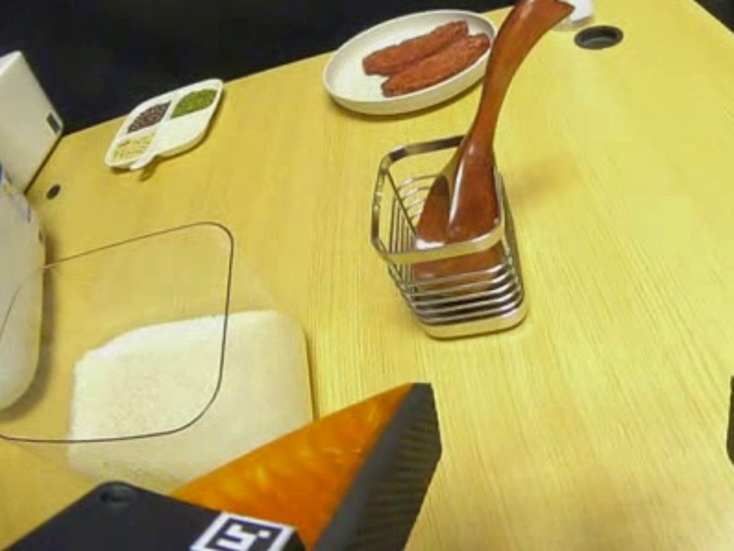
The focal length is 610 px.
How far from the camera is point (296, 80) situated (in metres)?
0.715

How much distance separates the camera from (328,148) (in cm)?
58.4

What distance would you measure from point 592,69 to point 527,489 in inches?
17.93

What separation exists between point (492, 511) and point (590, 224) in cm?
23.7

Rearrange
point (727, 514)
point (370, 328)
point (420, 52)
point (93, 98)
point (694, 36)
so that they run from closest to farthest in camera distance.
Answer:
point (727, 514)
point (370, 328)
point (694, 36)
point (420, 52)
point (93, 98)

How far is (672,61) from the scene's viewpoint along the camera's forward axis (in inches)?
19.41

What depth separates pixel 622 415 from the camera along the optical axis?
0.304m

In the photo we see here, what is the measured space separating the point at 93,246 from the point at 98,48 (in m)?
0.422

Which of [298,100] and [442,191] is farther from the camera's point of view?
[298,100]

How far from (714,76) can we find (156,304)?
0.560 meters

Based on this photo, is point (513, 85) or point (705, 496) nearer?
point (705, 496)

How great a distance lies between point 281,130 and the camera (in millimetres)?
640

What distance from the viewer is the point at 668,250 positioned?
1.184 ft

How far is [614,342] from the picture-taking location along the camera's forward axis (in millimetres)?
334

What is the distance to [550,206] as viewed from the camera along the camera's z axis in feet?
1.407

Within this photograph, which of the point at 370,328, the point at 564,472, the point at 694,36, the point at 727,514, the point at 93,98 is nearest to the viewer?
the point at 727,514

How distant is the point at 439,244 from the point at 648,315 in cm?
13.9

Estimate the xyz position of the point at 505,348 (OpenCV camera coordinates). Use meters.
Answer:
(0.083, 0.052, 0.363)

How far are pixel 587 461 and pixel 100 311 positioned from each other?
1.381 feet

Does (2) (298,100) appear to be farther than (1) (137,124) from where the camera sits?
No

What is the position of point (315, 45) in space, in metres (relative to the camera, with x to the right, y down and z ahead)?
(-0.095, -0.379, 0.841)

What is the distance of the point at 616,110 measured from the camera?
474 millimetres

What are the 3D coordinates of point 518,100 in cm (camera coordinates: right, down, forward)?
(14.2, -18.9, 53.2)
